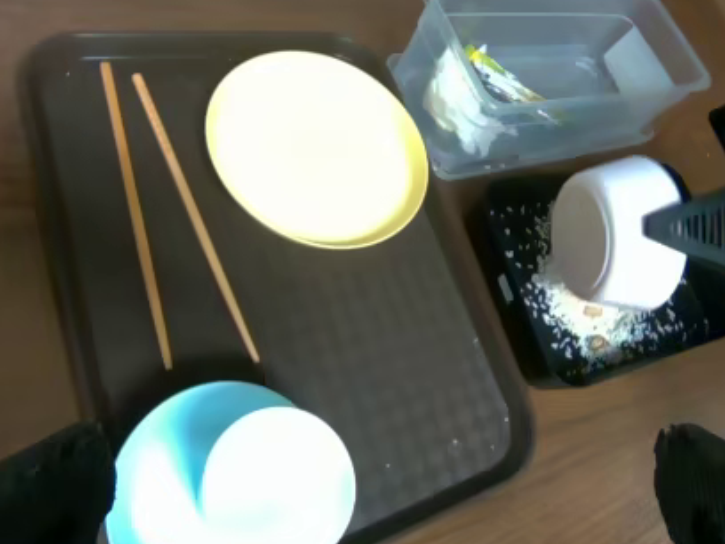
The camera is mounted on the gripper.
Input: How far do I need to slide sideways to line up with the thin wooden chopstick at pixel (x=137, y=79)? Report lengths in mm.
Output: 187 millimeters to the left or so.
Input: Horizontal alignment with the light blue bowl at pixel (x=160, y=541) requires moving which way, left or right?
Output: Left, no doubt.
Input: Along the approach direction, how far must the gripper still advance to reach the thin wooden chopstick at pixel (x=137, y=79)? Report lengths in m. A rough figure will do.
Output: About 0.38 meters.
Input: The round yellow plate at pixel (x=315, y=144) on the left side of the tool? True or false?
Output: True.
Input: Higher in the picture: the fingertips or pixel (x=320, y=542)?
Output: In the picture, the fingertips appear higher than pixel (x=320, y=542).
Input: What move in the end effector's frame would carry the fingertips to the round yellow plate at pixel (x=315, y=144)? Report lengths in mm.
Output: Move 55 millimeters to the left, 59 millimeters down and 398 millimeters forward.
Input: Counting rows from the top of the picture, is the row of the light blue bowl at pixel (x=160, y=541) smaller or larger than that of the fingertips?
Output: The row number is larger for the light blue bowl at pixel (x=160, y=541).
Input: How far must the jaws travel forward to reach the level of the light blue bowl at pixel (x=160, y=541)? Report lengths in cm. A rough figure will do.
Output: Something like 15 centimeters.
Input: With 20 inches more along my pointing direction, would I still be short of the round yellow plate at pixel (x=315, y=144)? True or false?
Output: False.
